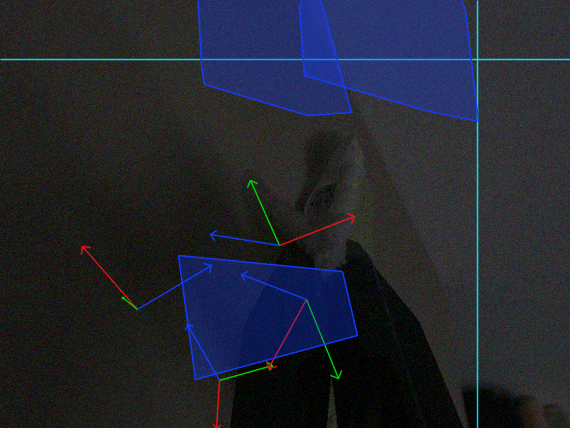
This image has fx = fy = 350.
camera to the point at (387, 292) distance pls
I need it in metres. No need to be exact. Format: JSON {"value_m": 0.07}
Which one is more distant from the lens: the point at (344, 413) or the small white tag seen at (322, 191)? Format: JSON {"value": "small white tag seen at (322, 191)"}
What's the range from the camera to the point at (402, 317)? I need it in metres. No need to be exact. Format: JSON {"value_m": 0.07}
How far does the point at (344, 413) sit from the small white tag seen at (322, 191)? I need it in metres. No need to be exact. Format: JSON {"value_m": 0.05}
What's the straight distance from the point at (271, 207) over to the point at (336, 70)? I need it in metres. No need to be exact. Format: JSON {"value_m": 0.59}
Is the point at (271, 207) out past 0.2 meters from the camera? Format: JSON {"value": false}
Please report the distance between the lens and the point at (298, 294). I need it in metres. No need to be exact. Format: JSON {"value_m": 0.07}
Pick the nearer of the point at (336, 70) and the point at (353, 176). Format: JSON {"value": "point at (353, 176)"}
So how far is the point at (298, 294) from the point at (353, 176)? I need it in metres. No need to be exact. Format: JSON {"value_m": 0.04}
